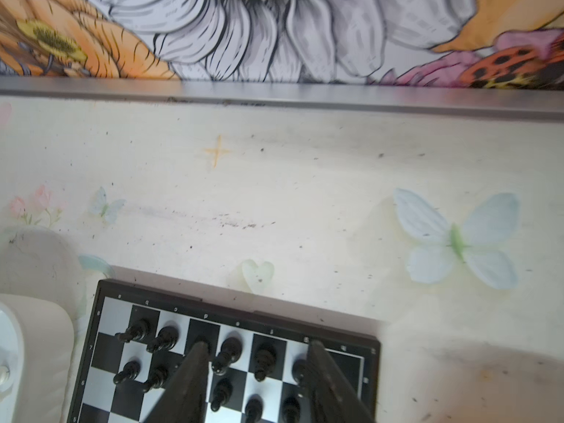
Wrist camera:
Interpolating halfway from the black plastic chessman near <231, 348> toward the black pawn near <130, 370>, is the new point to the left or right of where you started?
Left.
Suppose the frame were flipped horizontally; would the black plastic chessman then be rightward of the black pawn?
No.
Would tapping the board near <104, 402> from the right move it closer to the middle of the image?
No.
